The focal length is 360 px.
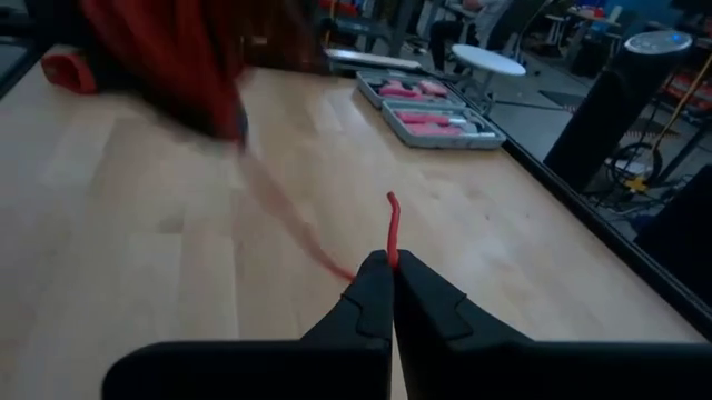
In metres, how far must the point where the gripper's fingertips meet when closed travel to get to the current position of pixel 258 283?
0.225

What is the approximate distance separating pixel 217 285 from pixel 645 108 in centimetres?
111.1

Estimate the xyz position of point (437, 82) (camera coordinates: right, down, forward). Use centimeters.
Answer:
(17.3, -26.2, 79.3)

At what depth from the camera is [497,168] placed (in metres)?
0.588

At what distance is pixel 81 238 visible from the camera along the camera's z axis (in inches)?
11.76

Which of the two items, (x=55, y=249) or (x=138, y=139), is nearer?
(x=55, y=249)

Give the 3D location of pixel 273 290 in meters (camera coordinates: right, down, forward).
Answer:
(-0.072, 0.075, 0.304)

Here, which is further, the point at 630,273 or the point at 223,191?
the point at 630,273

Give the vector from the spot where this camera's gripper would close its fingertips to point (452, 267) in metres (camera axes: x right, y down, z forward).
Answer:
(0.087, 0.050, 0.271)

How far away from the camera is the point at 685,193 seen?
67.12 inches

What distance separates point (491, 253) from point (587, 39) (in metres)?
5.434

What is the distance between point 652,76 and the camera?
2.825 feet

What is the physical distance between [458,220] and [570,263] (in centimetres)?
14.2

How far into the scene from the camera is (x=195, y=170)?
402 mm

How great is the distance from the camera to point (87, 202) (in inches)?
12.98

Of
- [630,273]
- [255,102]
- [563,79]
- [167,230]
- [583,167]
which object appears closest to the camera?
[167,230]

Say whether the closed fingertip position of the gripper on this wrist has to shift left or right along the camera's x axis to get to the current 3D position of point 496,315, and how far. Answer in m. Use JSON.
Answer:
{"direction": "right", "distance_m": 0.120}

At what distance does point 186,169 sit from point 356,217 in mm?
197

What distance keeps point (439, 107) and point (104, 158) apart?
1.752ft

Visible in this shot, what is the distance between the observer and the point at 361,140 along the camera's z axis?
54.9 cm

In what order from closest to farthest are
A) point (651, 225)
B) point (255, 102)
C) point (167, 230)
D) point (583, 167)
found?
point (167, 230)
point (255, 102)
point (583, 167)
point (651, 225)

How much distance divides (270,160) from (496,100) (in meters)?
3.544

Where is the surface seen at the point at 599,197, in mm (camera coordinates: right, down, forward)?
(1515, -29, 2264)

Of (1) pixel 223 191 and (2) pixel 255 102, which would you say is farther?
(2) pixel 255 102

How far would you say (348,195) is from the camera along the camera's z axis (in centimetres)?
43.5

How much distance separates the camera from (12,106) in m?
0.415

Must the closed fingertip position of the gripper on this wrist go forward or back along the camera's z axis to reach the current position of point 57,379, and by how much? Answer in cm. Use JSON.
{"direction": "forward", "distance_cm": 10.8}
